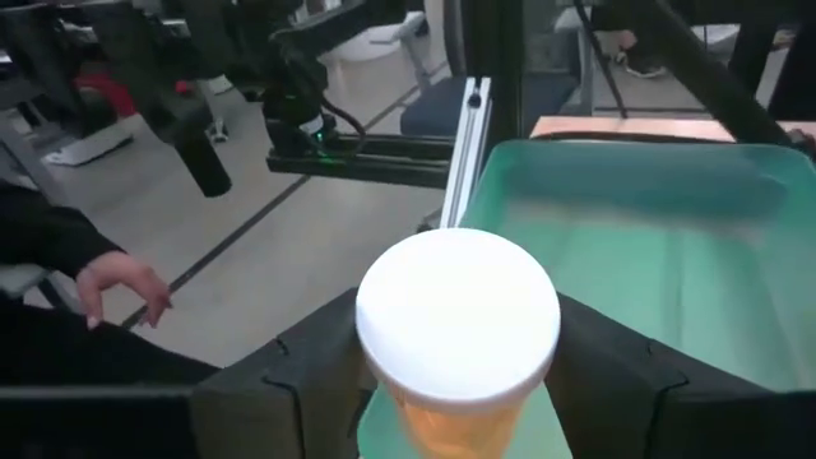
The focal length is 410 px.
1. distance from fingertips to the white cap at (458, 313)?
approximately 2.4 cm
